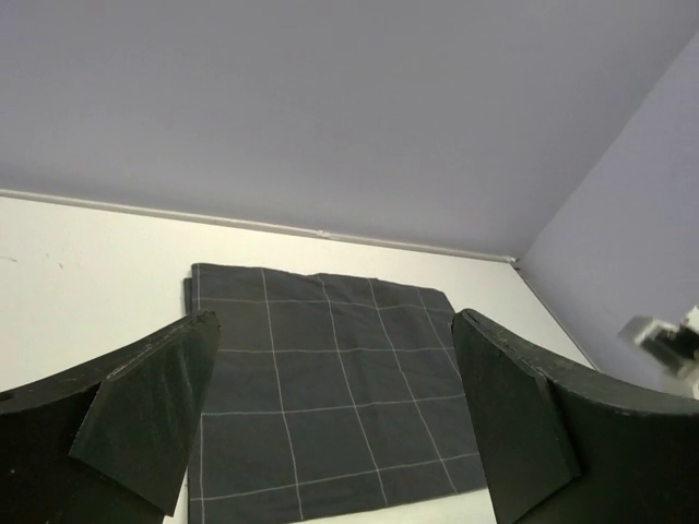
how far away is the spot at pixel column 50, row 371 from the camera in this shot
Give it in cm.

about 44.0 cm

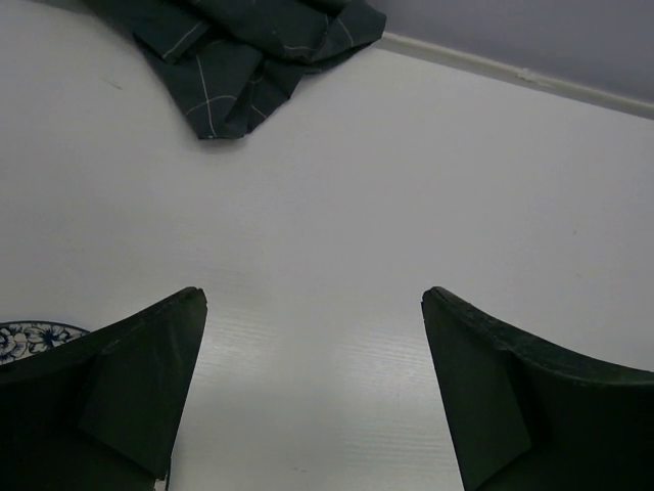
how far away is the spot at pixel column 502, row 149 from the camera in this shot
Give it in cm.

about 46.0 cm

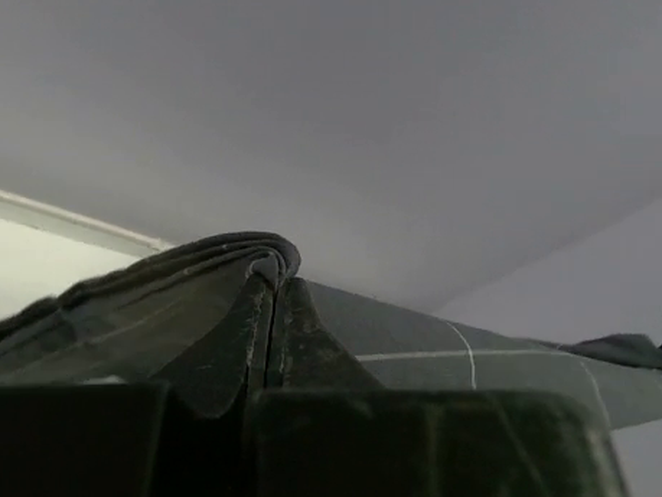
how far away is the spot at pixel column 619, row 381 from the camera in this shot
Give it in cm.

about 36.3 cm

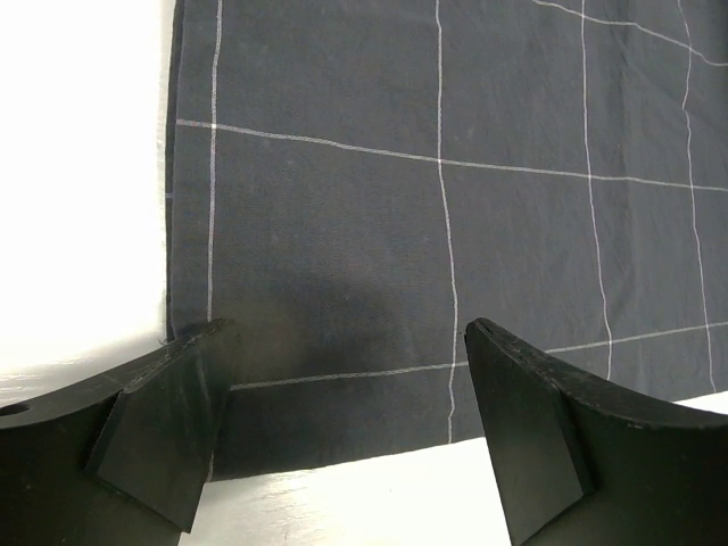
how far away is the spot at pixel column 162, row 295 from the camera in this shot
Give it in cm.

about 13.9 cm

